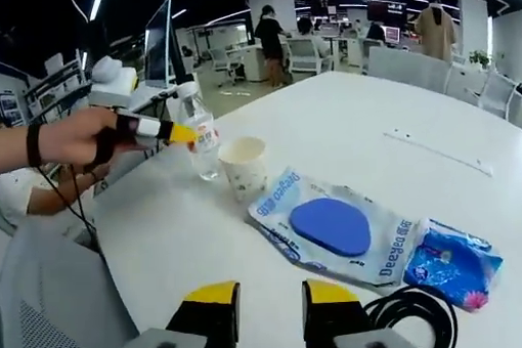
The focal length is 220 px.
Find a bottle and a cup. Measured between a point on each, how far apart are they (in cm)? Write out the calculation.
Bottle: pixel (199, 119), depth ≈ 31.5 cm
Cup: pixel (242, 155), depth ≈ 31.7 cm
Gap across the image ≈ 9.0 cm
Depth gap = 31.7 − 31.5 = 0.2 cm
Straight-line distance = √(gap across the image² + depth gap²) = √(9.0² + 0.2²) = 9.0 cm
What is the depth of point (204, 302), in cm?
8.2
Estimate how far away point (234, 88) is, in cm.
381.7
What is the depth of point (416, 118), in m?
0.480
